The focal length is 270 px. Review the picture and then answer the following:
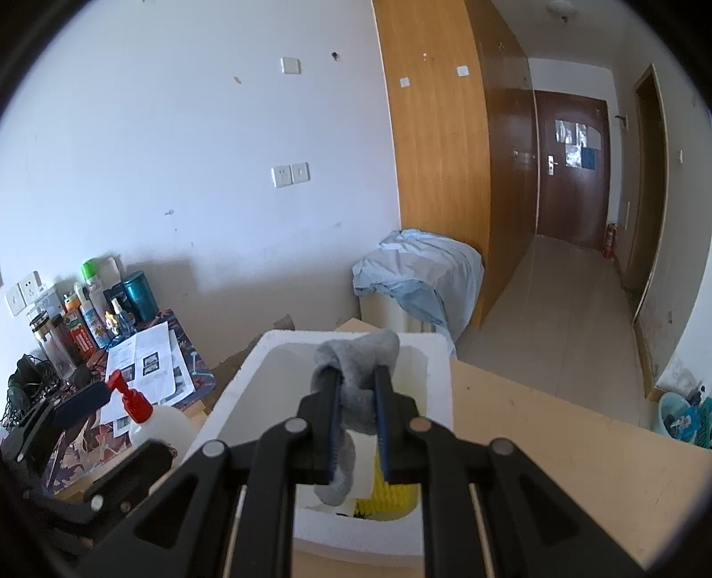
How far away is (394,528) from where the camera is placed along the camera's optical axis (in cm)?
9.8

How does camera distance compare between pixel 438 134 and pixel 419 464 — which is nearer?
pixel 419 464

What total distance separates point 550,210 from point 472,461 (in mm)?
3873

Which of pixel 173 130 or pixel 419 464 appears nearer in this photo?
pixel 419 464

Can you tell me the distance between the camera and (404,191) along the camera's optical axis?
1.54 meters

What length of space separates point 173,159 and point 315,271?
0.81m

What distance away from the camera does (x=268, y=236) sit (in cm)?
104.4

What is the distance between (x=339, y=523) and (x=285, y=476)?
8.5cm

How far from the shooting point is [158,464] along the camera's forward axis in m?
0.08

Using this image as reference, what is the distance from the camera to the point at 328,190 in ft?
3.92

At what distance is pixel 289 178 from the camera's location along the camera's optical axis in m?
1.03

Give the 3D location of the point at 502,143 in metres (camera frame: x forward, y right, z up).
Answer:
(1.238, 0.860, 0.940)

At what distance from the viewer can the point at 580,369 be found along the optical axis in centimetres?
114.8

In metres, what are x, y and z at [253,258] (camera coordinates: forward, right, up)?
(1.022, -0.410, 0.175)

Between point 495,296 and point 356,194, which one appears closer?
point 356,194

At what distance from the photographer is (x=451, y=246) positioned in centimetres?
139.4

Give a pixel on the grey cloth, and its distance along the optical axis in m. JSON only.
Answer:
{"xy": [356, 356], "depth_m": 0.122}

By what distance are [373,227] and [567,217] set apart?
293.9 cm

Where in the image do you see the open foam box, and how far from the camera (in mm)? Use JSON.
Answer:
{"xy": [438, 378], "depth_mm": 186}
